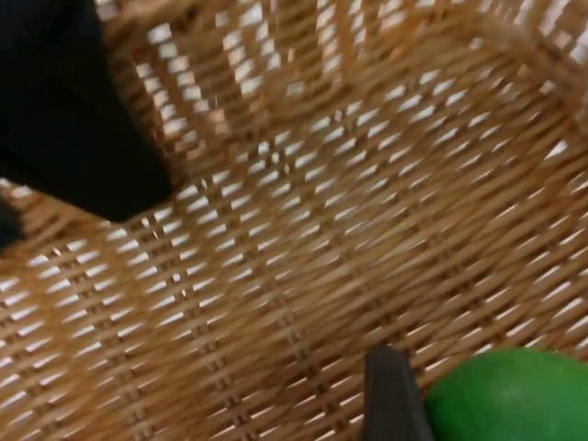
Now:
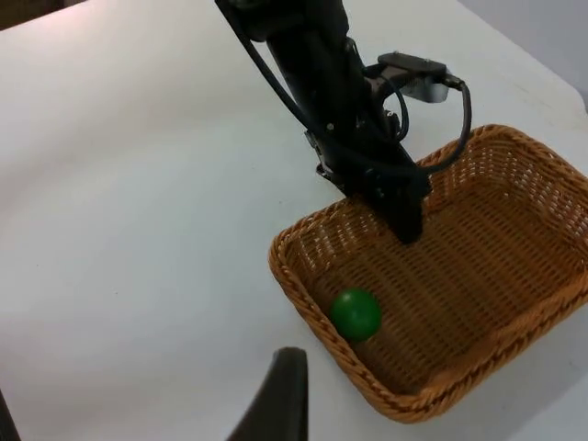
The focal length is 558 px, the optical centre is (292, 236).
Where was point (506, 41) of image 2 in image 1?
out of view
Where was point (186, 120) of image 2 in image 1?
out of view
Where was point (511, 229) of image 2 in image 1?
out of view
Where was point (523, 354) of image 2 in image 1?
out of view
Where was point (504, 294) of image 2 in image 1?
out of view
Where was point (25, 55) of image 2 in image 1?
out of view
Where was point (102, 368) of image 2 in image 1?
out of view
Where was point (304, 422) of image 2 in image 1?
on the gripper
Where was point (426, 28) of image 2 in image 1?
out of view
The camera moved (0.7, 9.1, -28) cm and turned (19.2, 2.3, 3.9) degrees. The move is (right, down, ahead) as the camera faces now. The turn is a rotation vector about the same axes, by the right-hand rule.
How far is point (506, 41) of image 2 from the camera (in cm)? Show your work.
In image 1: out of view, so can't triangulate
Estimated depth: about 73.9 cm
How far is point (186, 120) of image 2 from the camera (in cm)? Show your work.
In image 1: out of view, so can't triangulate
Estimated depth: about 64.4 cm
